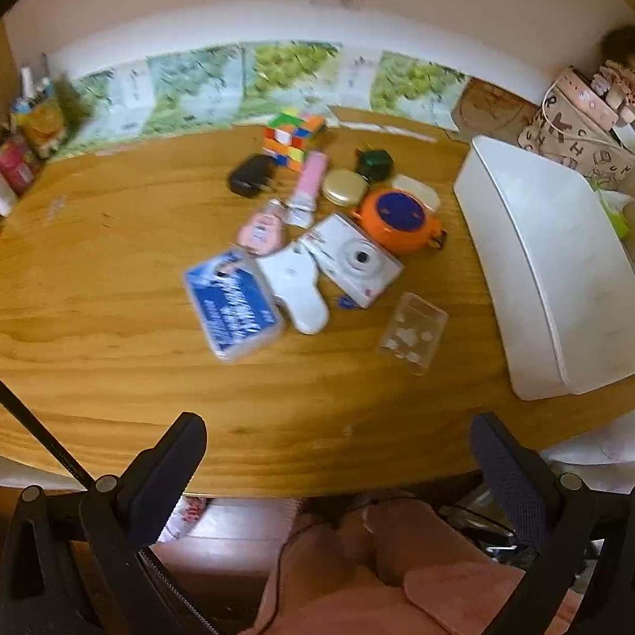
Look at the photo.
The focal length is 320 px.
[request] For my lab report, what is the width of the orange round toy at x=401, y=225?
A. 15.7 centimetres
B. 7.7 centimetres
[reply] B
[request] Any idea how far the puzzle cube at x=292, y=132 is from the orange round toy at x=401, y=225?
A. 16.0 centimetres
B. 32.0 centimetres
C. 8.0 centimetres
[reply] A
